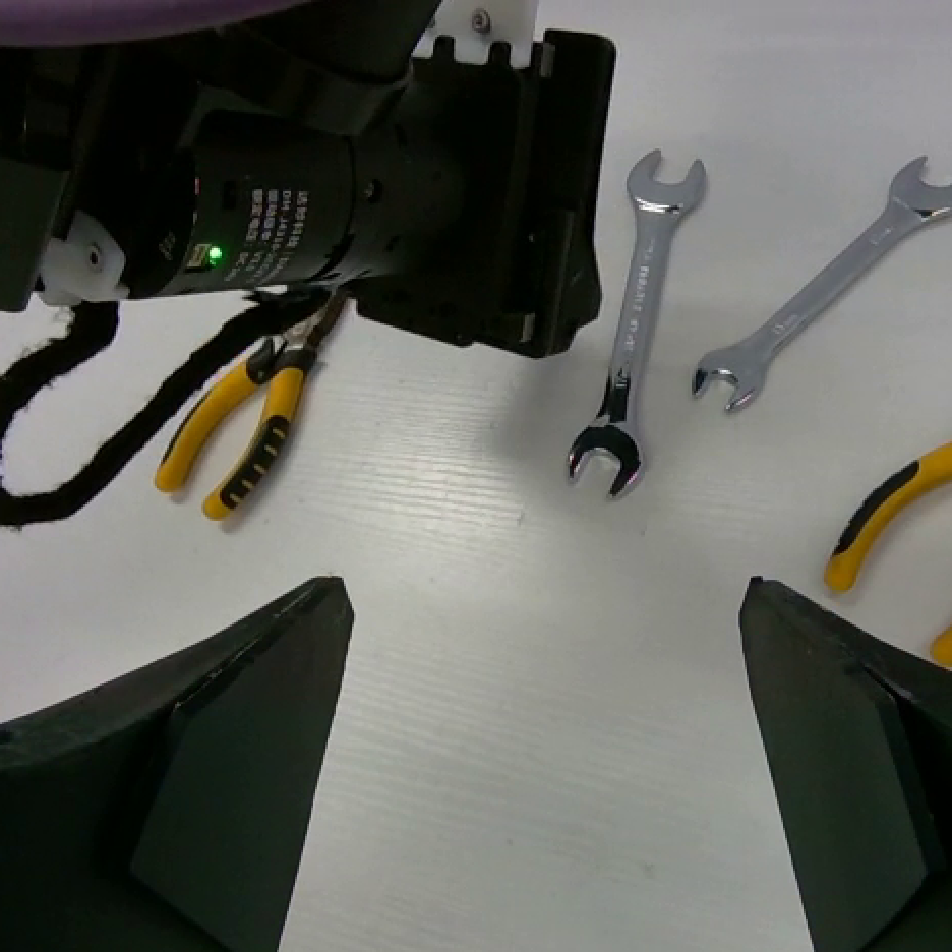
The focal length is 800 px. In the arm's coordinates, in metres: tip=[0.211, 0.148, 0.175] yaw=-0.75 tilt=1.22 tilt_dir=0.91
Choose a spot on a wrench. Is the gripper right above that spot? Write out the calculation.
Wrench: at (916, 204)
Where the gripper would land: (658, 695)
Error right in the image: about 0.125 m
Error up in the image: about 0.208 m
Image right, in the arm's axes = (cos(yaw), sin(yaw)) = (cos(-0.75), sin(-0.75)) = (0.732, -0.682)
Image up, in the arm's axes = (-sin(yaw), cos(yaw)) = (0.682, 0.732)
Move = error right * image right + error up * image up = 0.125 * (0.732, -0.682) + 0.208 * (0.682, 0.732) = (0.233, 0.067) m
New position = tip + move = (0.211, 0.148) + (0.233, 0.067) = (0.444, 0.215) m
Length of the move = sqrt(0.233^2 + 0.067^2) = 0.242 m
Lined up (within 0.02 m)? 0.242 >= 0.02, so no
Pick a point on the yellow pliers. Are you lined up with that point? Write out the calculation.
Yellow pliers: at (283, 365)
Where the gripper would land: (658, 695)
Error right in the image: about -0.177 m
Error up in the image: about 0.162 m
Image right, in the arm's axes = (cos(yaw), sin(yaw)) = (cos(-0.75), sin(-0.75)) = (0.732, -0.682)
Image up, in the arm's axes = (-sin(yaw), cos(yaw)) = (0.682, 0.732)
Move = error right * image right + error up * image up = -0.177 * (0.732, -0.682) + 0.162 * (0.682, 0.732) = (-0.019, 0.239) m
New position = tip + move = (0.211, 0.148) + (-0.019, 0.239) = (0.192, 0.387) m
Length of the move = sqrt((-0.019)^2 + 0.239^2) = 0.240 m
Lined up (within 0.02 m)? 0.240 >= 0.02, so no
